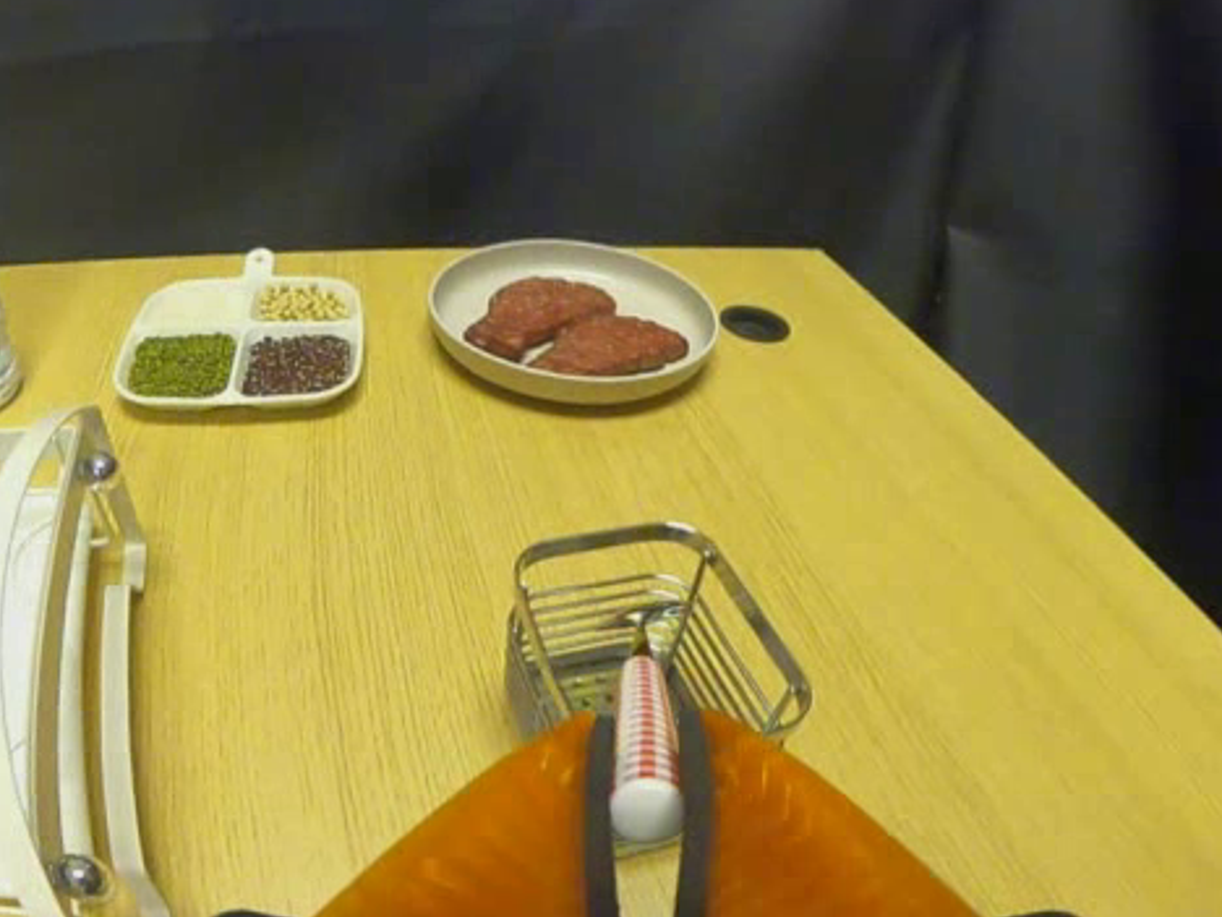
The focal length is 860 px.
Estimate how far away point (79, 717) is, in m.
0.24
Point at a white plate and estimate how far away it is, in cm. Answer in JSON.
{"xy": [654, 293], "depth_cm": 62.5}
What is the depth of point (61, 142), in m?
0.63
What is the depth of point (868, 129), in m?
0.96
